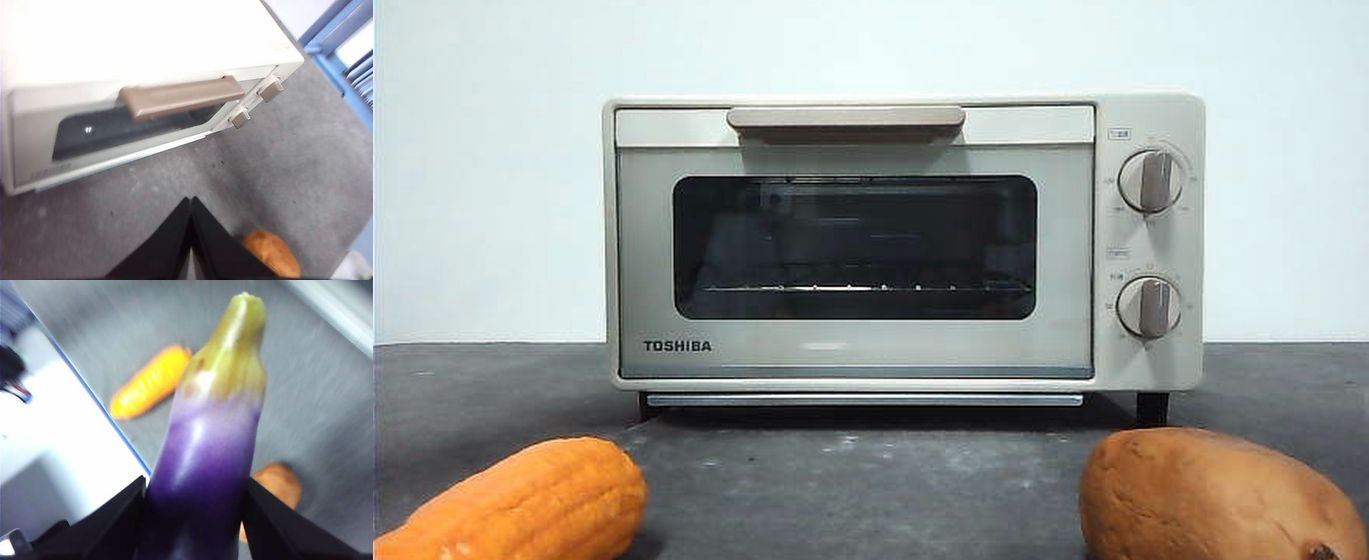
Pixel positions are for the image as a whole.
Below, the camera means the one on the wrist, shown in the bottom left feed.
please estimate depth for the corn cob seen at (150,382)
roughly 349 millimetres
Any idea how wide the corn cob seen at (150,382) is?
roughly 51 millimetres
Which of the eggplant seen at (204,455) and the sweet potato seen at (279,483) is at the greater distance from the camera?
the sweet potato
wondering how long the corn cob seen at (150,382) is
roughly 142 millimetres
